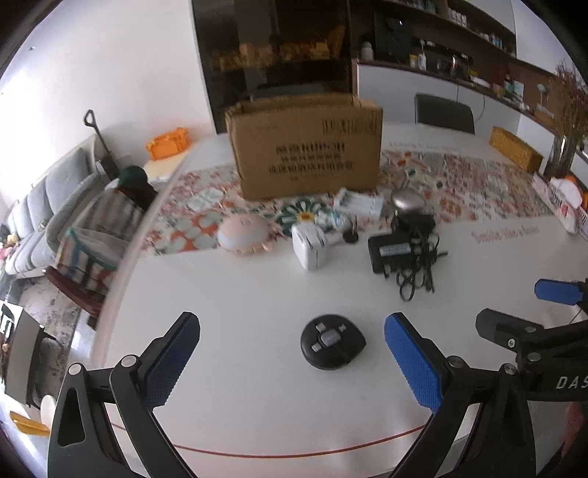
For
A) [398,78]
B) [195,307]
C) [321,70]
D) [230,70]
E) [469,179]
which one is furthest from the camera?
[321,70]

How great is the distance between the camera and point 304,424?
0.15 meters

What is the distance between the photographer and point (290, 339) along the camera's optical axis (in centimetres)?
21.5

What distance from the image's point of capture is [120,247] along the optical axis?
14.59 inches

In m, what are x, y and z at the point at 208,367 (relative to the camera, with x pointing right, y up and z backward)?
(-0.085, -0.120, -0.198)

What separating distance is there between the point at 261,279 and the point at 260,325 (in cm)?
6.0

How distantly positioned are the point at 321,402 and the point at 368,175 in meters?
0.33

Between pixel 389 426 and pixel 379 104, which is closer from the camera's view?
pixel 389 426

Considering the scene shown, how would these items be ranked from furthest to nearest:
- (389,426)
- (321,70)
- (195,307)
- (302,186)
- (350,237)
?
(321,70), (302,186), (350,237), (195,307), (389,426)

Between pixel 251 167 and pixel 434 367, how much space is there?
1.114 ft

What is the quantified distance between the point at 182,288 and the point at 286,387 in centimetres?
18.1

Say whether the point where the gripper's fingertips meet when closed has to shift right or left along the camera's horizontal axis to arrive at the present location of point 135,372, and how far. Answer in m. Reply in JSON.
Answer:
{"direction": "left", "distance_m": 0.056}

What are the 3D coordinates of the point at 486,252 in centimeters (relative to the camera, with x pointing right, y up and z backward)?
(30.4, -0.4, -25.6)

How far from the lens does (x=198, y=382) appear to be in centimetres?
18.6

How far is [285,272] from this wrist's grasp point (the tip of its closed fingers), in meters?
0.14

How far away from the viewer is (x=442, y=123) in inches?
27.37

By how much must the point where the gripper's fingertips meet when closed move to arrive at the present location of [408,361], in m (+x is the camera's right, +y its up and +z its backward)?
(0.049, -0.012, 0.053)

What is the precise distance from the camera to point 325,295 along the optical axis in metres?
0.25

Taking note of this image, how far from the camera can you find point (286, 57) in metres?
0.94

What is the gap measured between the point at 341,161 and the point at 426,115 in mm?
727

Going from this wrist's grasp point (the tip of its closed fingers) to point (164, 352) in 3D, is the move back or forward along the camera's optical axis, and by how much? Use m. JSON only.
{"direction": "back", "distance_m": 0.059}

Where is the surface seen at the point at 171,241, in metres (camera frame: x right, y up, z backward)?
(-0.198, 0.014, -0.333)

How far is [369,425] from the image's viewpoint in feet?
0.48

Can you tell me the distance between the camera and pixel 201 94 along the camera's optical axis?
124.7cm

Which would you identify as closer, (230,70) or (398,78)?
(398,78)

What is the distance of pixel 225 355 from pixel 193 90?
1.73 m

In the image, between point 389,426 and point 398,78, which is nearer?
point 389,426
